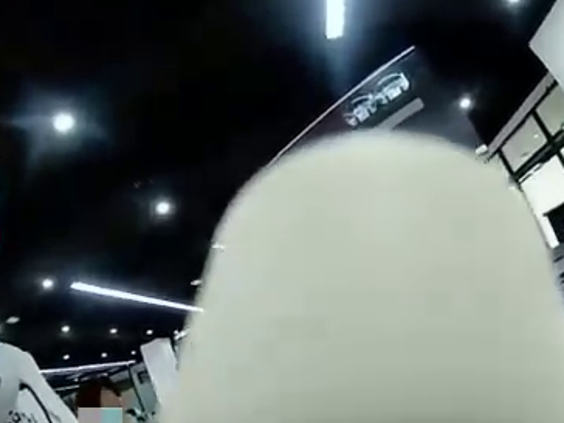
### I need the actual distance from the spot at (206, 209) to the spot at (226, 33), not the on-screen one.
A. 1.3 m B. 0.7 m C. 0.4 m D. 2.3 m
D

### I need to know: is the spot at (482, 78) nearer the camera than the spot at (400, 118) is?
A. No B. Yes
A

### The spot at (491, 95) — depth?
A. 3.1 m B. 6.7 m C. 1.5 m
A

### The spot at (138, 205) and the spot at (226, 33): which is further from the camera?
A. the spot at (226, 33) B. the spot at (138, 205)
B

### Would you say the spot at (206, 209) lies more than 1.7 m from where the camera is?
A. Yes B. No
A

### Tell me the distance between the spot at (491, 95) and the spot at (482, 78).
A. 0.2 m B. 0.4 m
B

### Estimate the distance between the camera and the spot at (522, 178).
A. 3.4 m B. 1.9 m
A

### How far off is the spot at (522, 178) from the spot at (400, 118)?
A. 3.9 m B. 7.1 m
A

